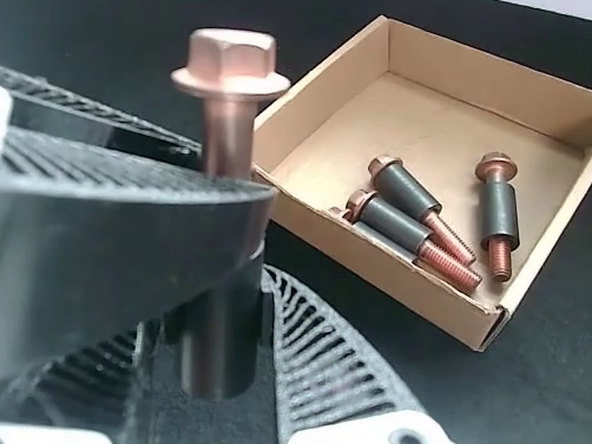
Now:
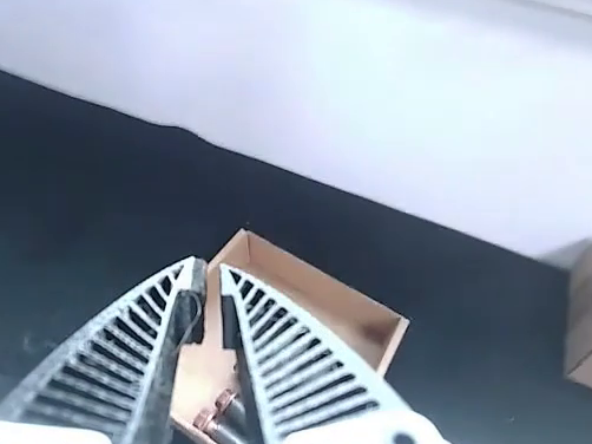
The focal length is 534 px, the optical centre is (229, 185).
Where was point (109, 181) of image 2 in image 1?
[212, 2]
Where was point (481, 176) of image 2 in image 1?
out of view
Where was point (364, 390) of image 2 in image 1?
on the gripper
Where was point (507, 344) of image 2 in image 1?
out of view
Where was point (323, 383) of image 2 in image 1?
on the gripper
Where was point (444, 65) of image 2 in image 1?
out of view
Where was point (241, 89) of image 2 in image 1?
out of view
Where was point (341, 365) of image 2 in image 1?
on the gripper
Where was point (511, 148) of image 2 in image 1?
out of view
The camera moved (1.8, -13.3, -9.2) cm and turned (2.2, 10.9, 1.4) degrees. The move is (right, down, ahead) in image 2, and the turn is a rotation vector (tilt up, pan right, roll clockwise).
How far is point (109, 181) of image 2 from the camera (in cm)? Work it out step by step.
Match in image 1: (212, 2)
Lens distortion: small
Corrected for the turn = (212, 2) rotated by (-2.2, -10.9, -1.4) degrees = (105, 22)
Shift in y = 22 - 181 = -159 px
Pixels from centre = 22 - 185 = -163 px
Depth = (focal length × move down - pixels from centre × move ahead) / shift = (534 × (-13.3) - (-163) × (-9.2)) / (-159) = (-7102.2 - 1499.6) / (-159) = -8601.8 / (-159) = 54.1 cm
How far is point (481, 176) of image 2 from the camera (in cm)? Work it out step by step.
Match in image 1: out of view, so can't triangulate
Estimated depth ≈ 46.2 cm
